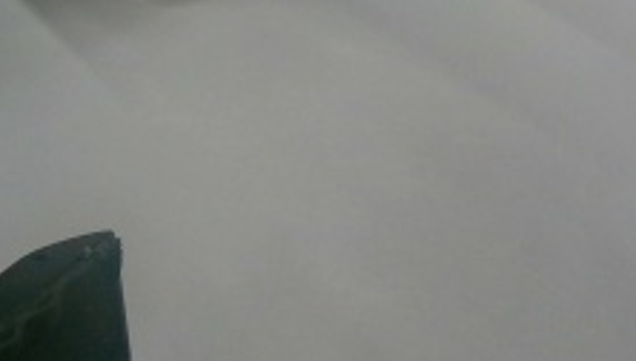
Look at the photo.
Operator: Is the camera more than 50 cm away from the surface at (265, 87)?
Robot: No.
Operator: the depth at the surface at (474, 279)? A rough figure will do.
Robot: 18 cm.
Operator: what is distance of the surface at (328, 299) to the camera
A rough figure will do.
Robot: 18 cm.
